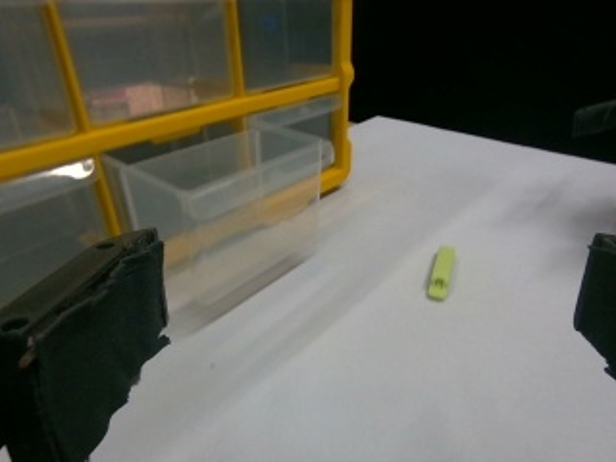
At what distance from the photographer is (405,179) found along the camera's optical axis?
1.587 feet

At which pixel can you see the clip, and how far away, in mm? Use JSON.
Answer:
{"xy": [441, 270], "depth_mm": 313}

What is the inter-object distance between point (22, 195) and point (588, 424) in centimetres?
33.3

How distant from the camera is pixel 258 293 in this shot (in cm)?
31.1

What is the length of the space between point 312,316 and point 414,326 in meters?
0.070

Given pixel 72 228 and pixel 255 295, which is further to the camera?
pixel 255 295

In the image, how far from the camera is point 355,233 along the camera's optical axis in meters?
0.381

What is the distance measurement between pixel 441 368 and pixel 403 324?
4.2cm

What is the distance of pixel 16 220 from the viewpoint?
0.248 m

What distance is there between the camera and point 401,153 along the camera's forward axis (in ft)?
1.833

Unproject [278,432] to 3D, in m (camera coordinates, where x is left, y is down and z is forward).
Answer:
(0.015, 0.104, 0.215)

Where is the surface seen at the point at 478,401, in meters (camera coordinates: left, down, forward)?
(-0.095, 0.095, 0.227)

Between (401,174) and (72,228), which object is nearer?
(72,228)

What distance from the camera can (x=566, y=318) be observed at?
28.0 centimetres

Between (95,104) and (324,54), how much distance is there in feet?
0.704

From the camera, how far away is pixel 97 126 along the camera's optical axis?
266mm

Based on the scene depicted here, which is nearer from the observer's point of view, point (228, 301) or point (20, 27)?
point (20, 27)

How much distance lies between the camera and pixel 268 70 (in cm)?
34.8
